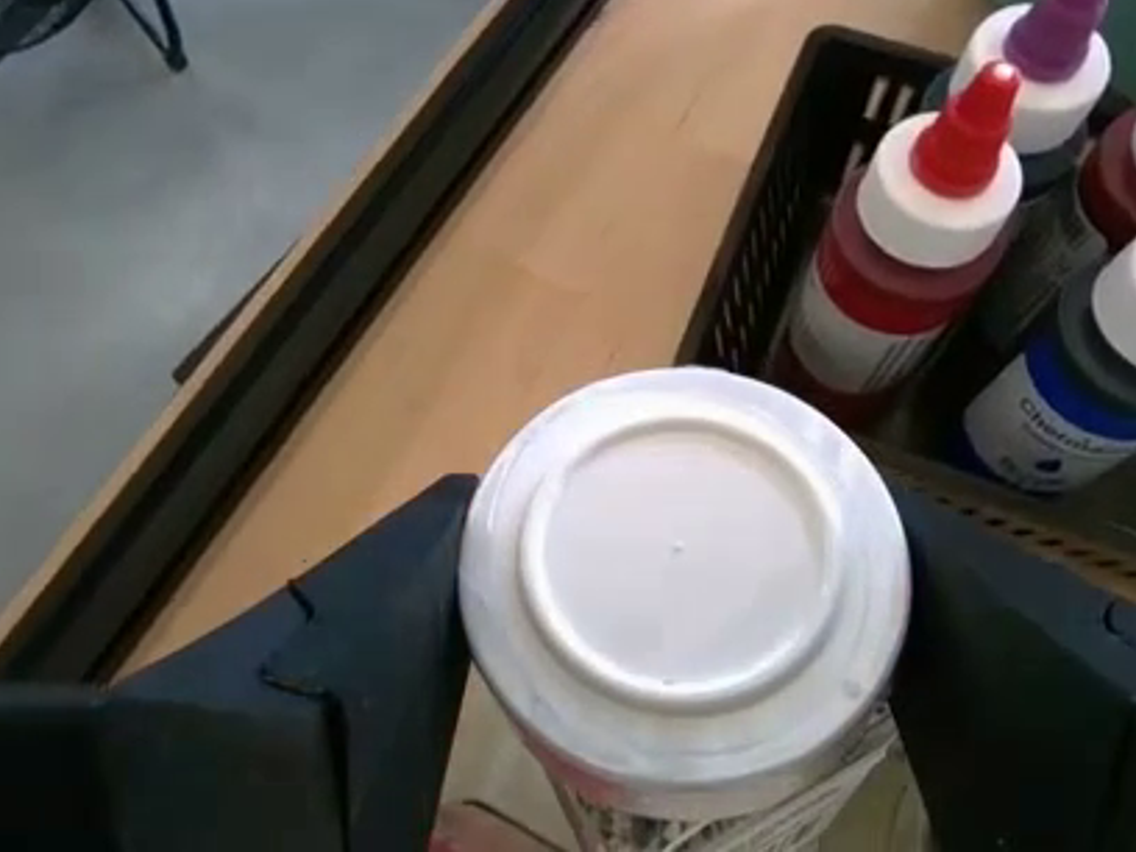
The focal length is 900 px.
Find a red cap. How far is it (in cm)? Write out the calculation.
Position in the image: (953, 160)
Endpoints: (938, 194), (1004, 62)
Size in the image = √((1004 − 938)² + (194 − 62)²) = 148 px
True size ≈ 2.6 cm
Depth = focal length × true size ÷ size in the image = 900 × 2.6 ÷ 148 = 15.8 cm
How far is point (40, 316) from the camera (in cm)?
120.8
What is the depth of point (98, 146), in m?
1.322
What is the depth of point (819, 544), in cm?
8.5
